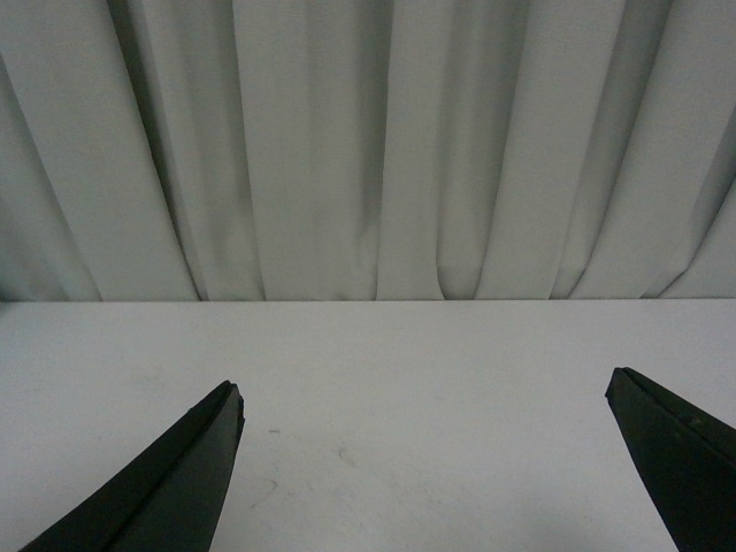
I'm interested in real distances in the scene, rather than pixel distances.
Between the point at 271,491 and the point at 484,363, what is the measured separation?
25.5 centimetres

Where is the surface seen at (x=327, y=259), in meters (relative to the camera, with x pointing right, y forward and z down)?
(-0.050, 0.554, -0.027)

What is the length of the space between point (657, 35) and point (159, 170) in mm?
513

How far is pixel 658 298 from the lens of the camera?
1.984 feet

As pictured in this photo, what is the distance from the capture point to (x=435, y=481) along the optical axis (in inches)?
14.59

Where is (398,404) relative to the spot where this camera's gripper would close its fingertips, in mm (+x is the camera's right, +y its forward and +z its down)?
(21, 346, 97)

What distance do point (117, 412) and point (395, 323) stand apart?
30.9 cm

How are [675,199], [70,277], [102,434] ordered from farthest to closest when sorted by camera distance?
[70,277], [675,199], [102,434]

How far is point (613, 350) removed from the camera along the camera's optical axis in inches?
20.34

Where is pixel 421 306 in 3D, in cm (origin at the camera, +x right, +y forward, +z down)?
(6.8, 59.4, 3.2)

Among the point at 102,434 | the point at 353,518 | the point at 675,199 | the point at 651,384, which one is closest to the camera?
the point at 651,384

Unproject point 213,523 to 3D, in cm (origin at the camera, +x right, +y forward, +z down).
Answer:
(-3.0, 8.7, 4.6)

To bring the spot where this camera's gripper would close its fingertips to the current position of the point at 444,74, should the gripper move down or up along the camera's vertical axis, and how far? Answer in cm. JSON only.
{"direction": "up", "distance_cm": 21.0}

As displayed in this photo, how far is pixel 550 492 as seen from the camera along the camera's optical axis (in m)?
0.361

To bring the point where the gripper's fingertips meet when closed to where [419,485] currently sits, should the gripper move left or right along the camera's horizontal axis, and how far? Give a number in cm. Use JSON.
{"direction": "right", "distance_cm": 3.3}

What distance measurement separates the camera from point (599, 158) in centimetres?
47.7

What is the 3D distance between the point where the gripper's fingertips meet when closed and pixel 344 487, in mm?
303

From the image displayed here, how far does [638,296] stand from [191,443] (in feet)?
2.082

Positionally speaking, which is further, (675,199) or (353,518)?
(675,199)

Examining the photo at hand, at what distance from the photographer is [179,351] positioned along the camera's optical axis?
51.6cm

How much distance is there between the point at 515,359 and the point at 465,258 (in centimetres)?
13.4

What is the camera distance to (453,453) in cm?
39.4

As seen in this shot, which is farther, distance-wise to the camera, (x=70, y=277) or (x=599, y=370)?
(x=70, y=277)

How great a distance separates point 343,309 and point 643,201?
36.3 cm

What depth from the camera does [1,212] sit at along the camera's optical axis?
1.717 ft

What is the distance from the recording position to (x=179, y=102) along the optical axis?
43.4 centimetres

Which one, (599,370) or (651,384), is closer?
(651,384)
